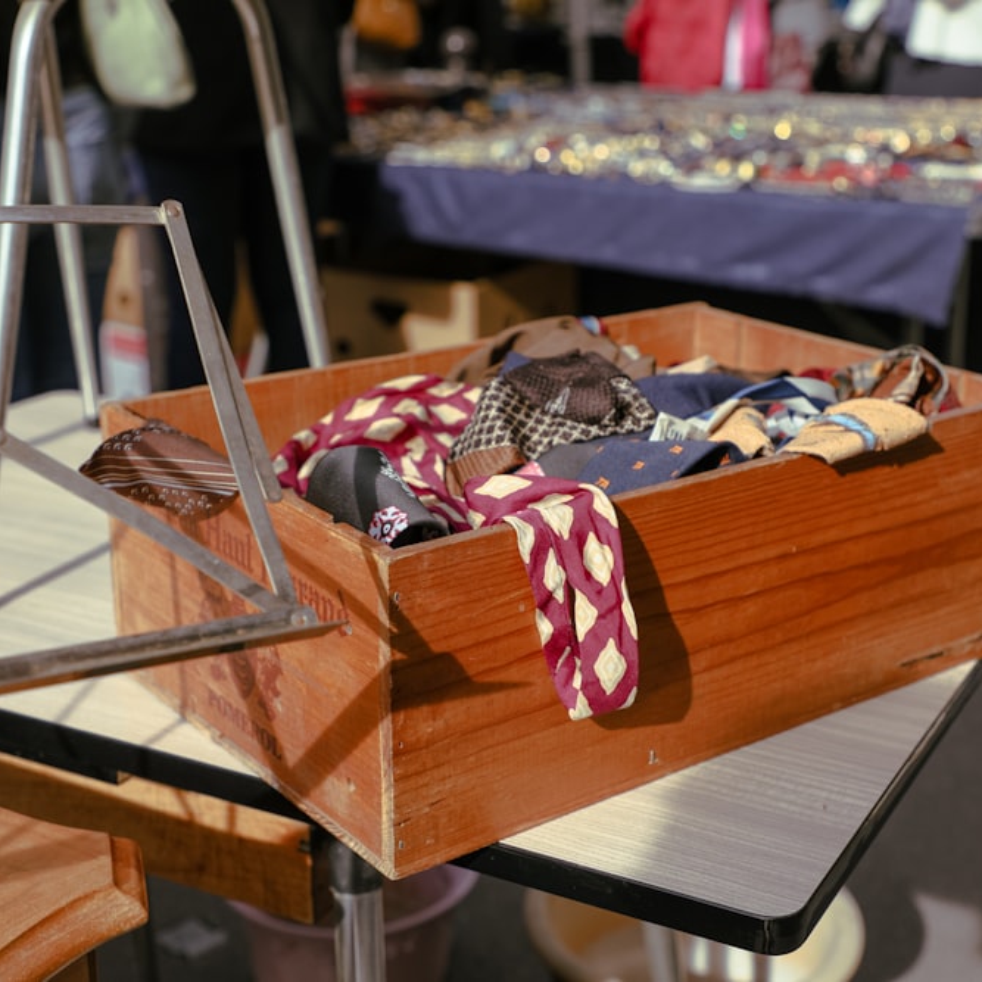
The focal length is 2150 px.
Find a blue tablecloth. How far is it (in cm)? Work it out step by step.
Position in the image: (695, 234)
Opposite edges: (383, 199), (960, 264)
Size in pixels = sqrt((960 - 383)^2 + (264 - 199)^2) = 581 px
Physical size ≈ 108.6 cm
Depth = focal length * physical size / size in pixels = 2150 * 108.6 / 581 = 401.9 cm
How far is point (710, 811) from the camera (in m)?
2.025
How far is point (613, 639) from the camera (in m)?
1.959
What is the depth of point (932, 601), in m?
2.191
